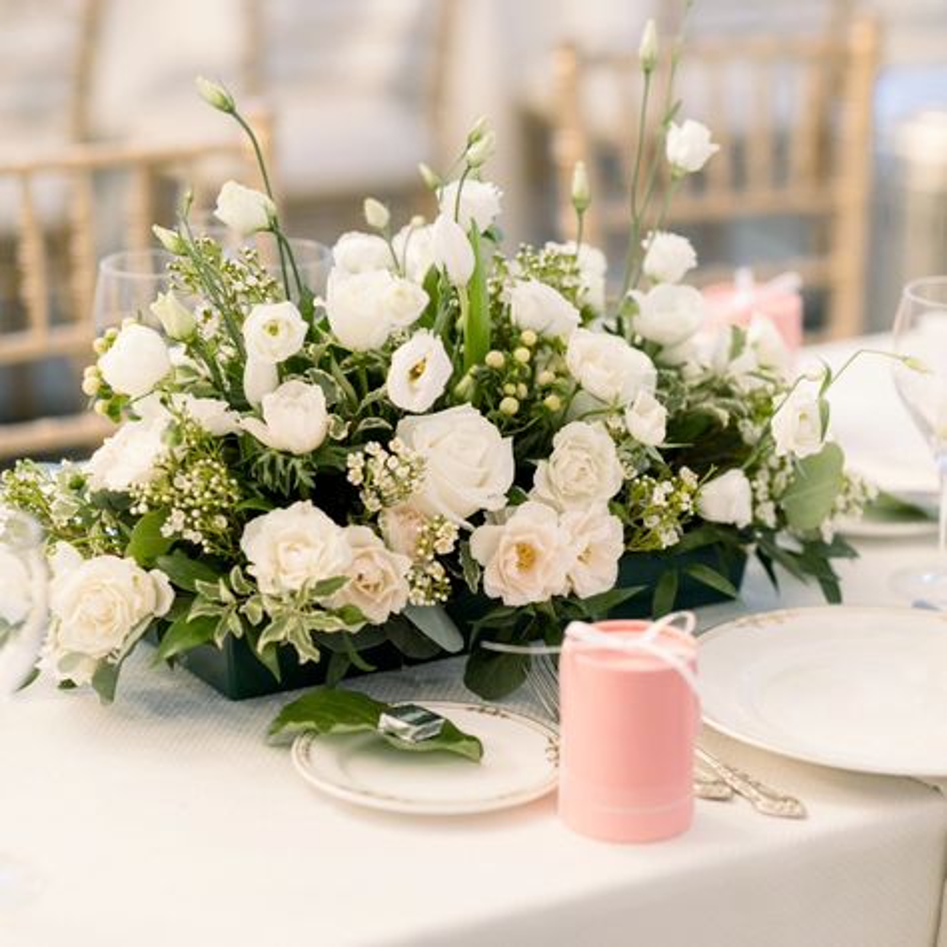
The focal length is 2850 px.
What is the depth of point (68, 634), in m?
1.616
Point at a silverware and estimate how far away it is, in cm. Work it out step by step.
Position in the image: (754, 790)
Edges: (696, 752), (804, 818)
Size in pixels = √((804 - 696)² + (818 - 752)²) = 127 px
Actual size ≈ 6.9 cm
Depth = focal length · actual size / size in pixels = 2850 · 6.9 / 127 = 154.8 cm
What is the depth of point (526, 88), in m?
5.018
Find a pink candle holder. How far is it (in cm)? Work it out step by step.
Position in the image: (628, 728)
Edges: (624, 842), (632, 622)
Size in pixels = √((632 - 624)² + (842 - 622)²) = 220 px
Actual size ≈ 11.5 cm
Depth = focal length · actual size / size in pixels = 2850 · 11.5 / 220 = 149.0 cm
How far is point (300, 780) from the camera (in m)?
1.585
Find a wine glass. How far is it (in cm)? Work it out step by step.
Position in the image: (130, 286)
Edges: (96, 334), (162, 250)
Size in pixels = √((162 - 96)² + (334 - 250)²) = 107 px
Actual size ≈ 7.2 cm
Depth = focal length · actual size / size in pixels = 2850 · 7.2 / 107 = 191.8 cm
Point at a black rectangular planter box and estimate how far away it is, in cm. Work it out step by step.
Position in the image: (384, 658)
Edges: (200, 678), (744, 562)
Size in pixels = √((744 - 200)² + (678 - 562)²) = 556 px
Actual size ≈ 33.0 cm
Depth = focal length · actual size / size in pixels = 2850 · 33.0 / 556 = 169.2 cm
